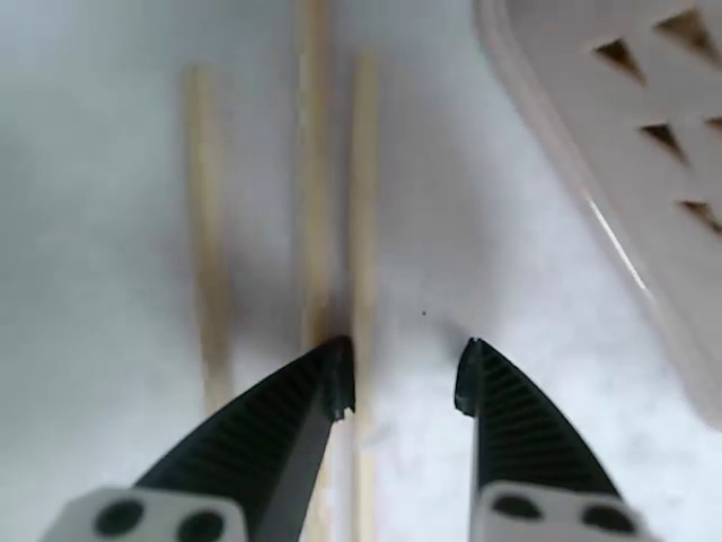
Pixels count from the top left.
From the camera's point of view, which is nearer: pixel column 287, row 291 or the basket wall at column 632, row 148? basket wall at column 632, row 148
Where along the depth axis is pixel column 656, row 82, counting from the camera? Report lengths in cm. 7.5
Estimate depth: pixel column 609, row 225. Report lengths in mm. 117
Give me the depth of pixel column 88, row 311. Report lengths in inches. 4.4
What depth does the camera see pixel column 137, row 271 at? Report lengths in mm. 112
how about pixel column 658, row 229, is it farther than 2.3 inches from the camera Yes
